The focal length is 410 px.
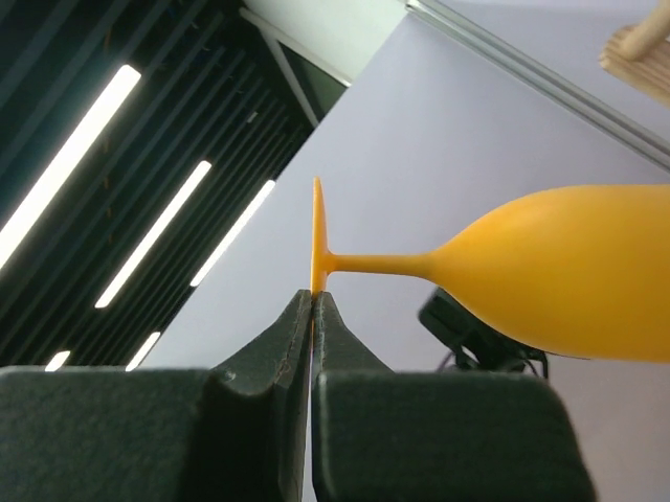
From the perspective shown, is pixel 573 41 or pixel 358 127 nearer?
pixel 573 41

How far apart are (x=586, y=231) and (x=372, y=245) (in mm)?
685

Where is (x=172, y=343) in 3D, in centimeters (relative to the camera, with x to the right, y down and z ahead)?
(-33.9, 20.2, 86.1)

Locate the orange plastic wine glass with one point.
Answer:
[555, 272]

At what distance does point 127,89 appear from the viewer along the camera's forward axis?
174.4cm

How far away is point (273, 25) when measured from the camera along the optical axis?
1950 millimetres

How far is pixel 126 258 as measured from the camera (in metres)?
2.575

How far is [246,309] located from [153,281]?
96.99 inches

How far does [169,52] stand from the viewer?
1.837 meters

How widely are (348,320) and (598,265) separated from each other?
70.3 centimetres

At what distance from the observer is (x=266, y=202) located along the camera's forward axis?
847 mm

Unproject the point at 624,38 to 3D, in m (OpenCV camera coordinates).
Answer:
(0.286, -0.206, 0.395)

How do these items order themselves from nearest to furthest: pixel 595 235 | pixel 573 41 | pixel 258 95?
pixel 595 235
pixel 573 41
pixel 258 95

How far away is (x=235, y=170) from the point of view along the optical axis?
2969 mm

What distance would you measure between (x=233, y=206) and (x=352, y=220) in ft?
8.571

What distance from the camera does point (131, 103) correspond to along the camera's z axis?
6.060 feet

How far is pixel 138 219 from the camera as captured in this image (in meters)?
2.421

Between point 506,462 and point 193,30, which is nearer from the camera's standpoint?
point 506,462
